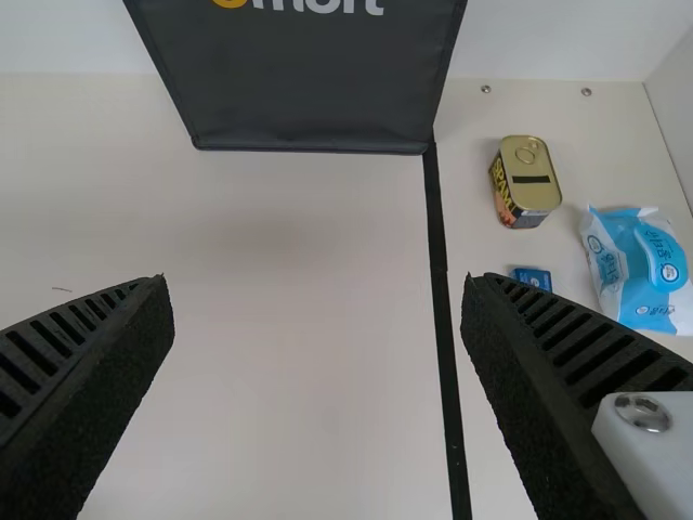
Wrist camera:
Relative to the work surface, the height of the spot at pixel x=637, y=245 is 63 mm.
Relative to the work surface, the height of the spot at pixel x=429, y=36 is 163 mm.
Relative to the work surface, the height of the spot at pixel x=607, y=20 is 88 mm.
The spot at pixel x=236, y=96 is 84 mm above the work surface.
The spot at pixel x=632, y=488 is 372 mm above the work surface.
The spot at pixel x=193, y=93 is 87 mm above the work surface.
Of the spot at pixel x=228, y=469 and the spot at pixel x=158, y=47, the spot at pixel x=158, y=47 is higher.
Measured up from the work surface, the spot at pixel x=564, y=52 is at 42 mm.
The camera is 433 mm above the work surface.
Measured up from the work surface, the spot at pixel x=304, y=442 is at 0 mm.
